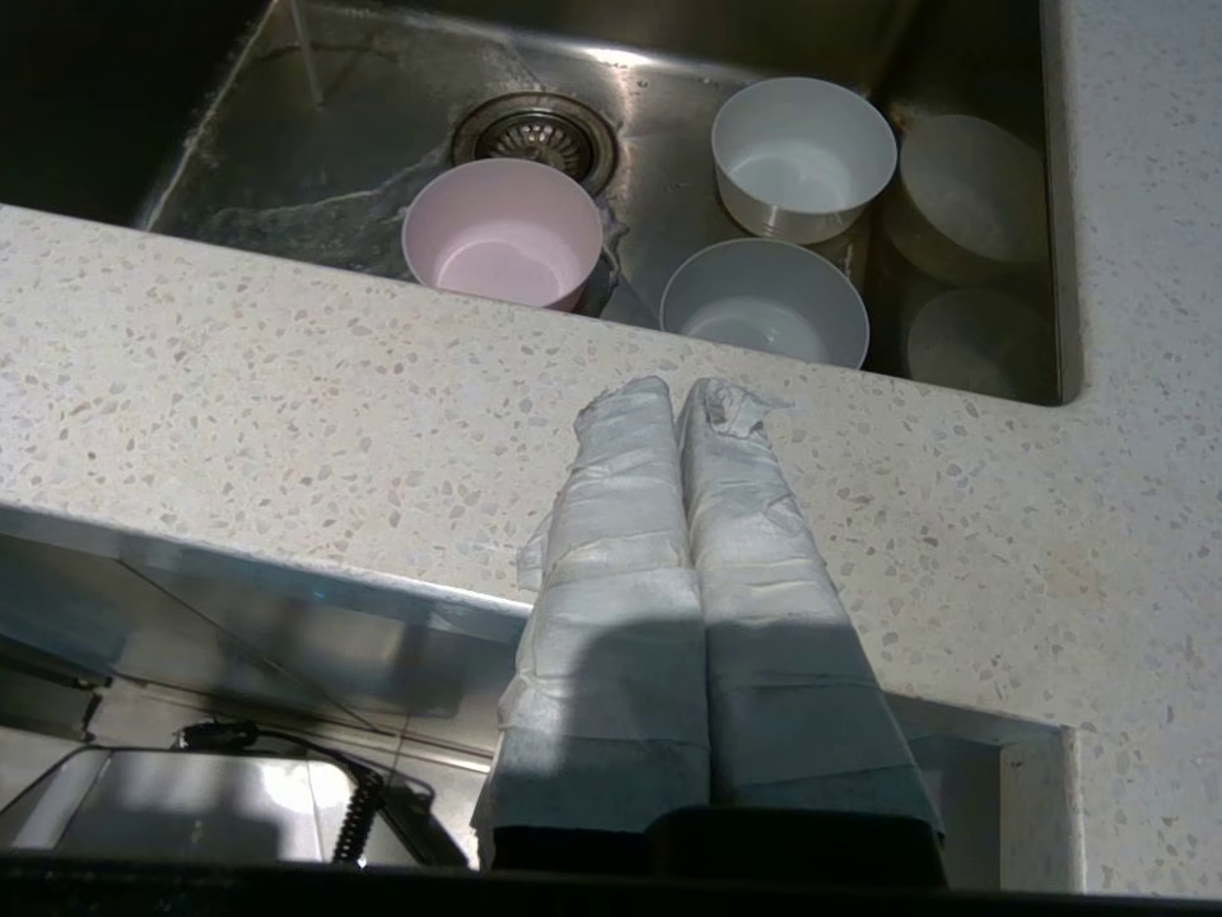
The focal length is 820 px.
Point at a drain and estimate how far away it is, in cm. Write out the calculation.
Location: (546, 129)
Edge pixels: (463, 120), (615, 153)
Size in the image = √((615 - 463)² + (153 - 120)²) = 156 px
Actual size ≈ 11.8 cm
Distance from the camera = focal length × actual size / size in the image = 820 × 11.8 / 156 = 62.0 cm
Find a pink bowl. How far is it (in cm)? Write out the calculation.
Location: (502, 224)
Edge pixels: (409, 211), (599, 246)
Size in the image = √((599 - 409)² + (246 - 211)²) = 193 px
Actual size ≈ 13.1 cm
Distance from the camera = focal length × actual size / size in the image = 820 × 13.1 / 193 = 55.7 cm
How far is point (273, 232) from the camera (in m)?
0.584
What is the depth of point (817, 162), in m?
0.592
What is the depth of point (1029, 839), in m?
0.204
